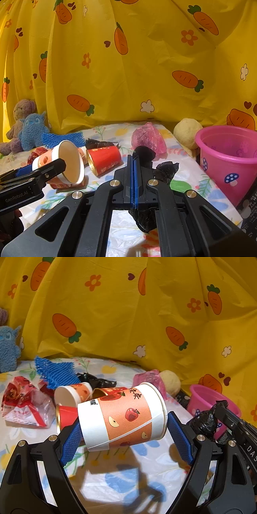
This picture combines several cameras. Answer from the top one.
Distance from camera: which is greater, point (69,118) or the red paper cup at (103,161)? That would be point (69,118).
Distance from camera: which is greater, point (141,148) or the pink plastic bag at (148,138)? That would be the pink plastic bag at (148,138).
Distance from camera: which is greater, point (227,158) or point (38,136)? That would be point (38,136).
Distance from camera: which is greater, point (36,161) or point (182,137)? That would be point (182,137).
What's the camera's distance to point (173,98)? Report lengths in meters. It's 0.56 m away.
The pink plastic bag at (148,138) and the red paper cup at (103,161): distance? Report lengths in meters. ~0.13 m
